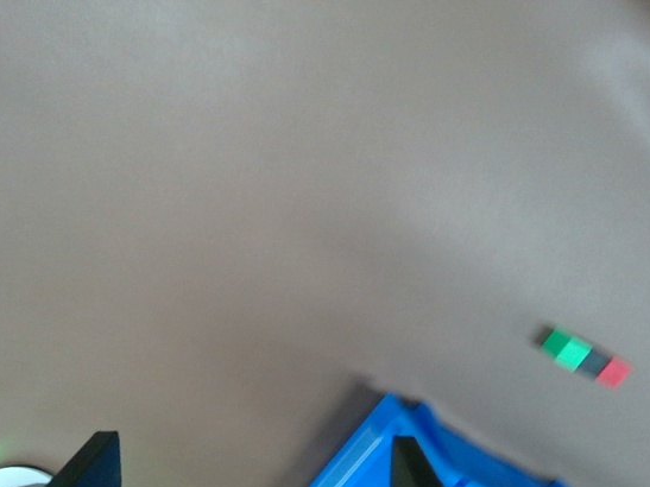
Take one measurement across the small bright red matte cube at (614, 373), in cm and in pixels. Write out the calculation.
True size ≈ 4.2 cm
Edge pixels: (604, 385), (625, 361)
Size in pixels = √((625 − 604)² + (385 − 361)²) = 32 px
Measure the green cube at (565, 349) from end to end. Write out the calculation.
True size ≈ 5.0 cm
Edge pixels: (547, 339), (583, 359)
Size in pixels = √((583 − 547)² + (359 − 339)²) = 41 px
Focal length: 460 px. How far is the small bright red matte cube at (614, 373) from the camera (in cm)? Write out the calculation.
Distance = focal length × true size ÷ size in pixels = 460 × 4.2 ÷ 32 = 60.4 cm
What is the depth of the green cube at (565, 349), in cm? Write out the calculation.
Distance = focal length × true size ÷ size in pixels = 460 × 5.0 ÷ 41 = 56.1 cm
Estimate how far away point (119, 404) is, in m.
0.641
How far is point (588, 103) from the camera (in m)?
0.511
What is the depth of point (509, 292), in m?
0.583
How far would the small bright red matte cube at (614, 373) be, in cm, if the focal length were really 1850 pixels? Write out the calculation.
Distance = focal length × true size ÷ size in pixels = 1850 × 4.2 ÷ 32 = 242.8 cm
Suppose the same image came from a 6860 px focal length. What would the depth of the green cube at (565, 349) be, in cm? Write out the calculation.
Distance = focal length × true size ÷ size in pixels = 6860 × 5.0 ÷ 41 = 836.6 cm
